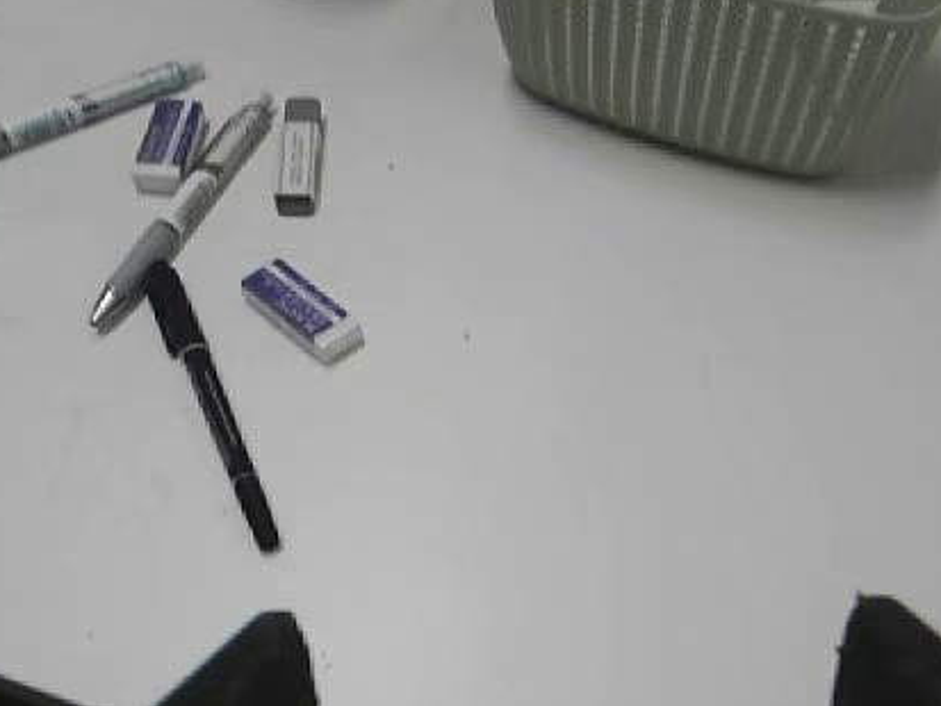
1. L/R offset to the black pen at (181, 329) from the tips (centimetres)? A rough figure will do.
left 14 centimetres
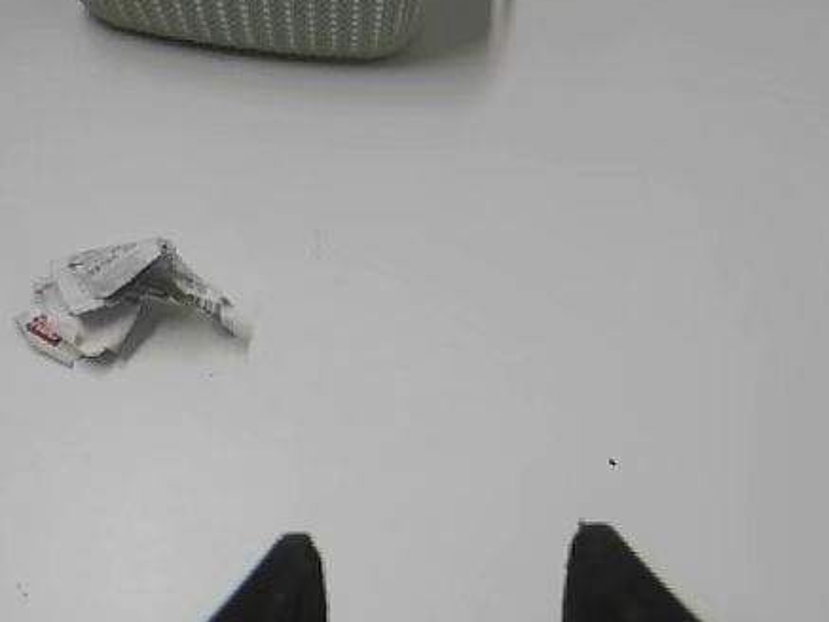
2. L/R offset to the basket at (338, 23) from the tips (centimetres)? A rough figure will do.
left 5 centimetres
